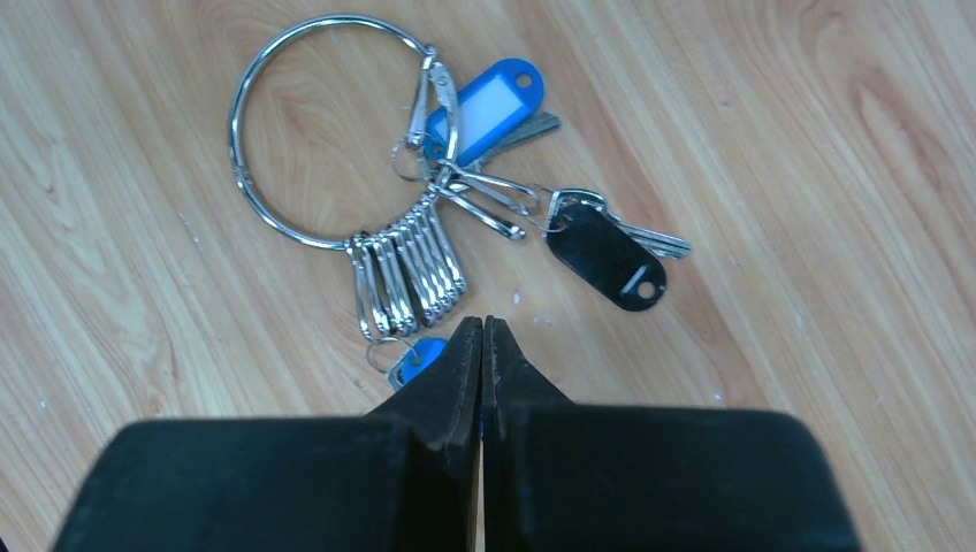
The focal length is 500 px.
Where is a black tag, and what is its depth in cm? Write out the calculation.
Location: (594, 247)
Endpoints: (553, 214), (657, 299)
Apparent size = √((657 − 553)² + (299 − 214)²) = 134 px
Real size ≈ 4.9 cm
Depth = focal length × real size / apparent size = 500 × 4.9 / 134 = 18.3 cm
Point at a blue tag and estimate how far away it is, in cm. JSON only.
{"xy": [500, 98], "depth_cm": 17.4}
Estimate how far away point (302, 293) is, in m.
0.179
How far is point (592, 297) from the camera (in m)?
0.179
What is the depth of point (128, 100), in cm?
17.8
